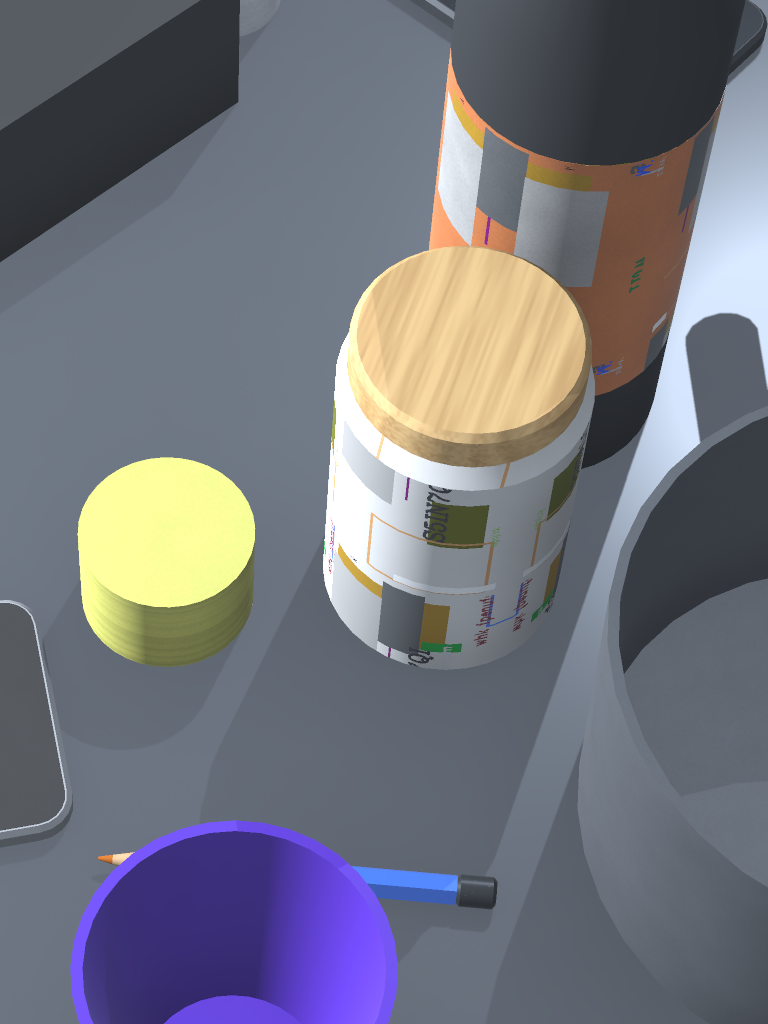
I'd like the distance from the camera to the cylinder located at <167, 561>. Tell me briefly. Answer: The camera is 83.7 cm from the cylinder located at <167, 561>.
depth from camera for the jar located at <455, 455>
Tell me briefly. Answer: Approximately 76.6 cm.
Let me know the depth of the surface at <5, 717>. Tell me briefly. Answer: The camera is 83.7 cm from the surface at <5, 717>.
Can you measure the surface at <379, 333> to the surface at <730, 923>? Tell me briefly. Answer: About 18.0 cm apart.
